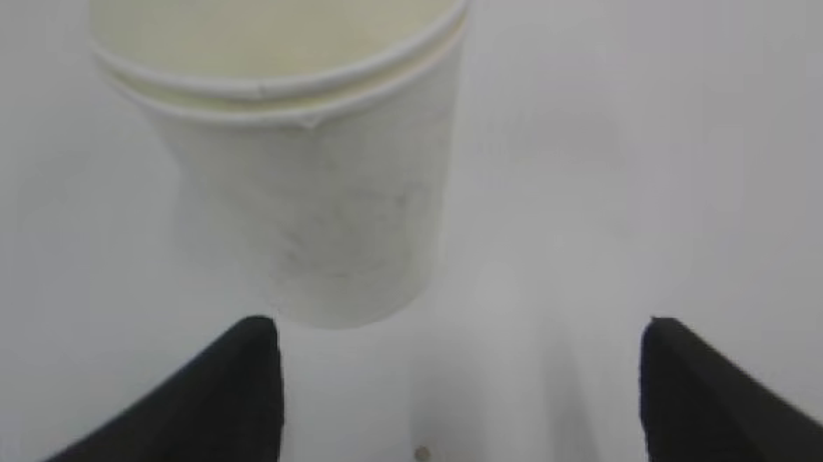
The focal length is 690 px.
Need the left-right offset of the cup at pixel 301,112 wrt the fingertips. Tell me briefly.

Roughly 2.8cm left.

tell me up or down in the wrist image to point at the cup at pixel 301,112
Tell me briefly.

Should be up.

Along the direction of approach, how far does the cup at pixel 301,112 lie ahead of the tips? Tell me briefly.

Around 1.5cm forward.

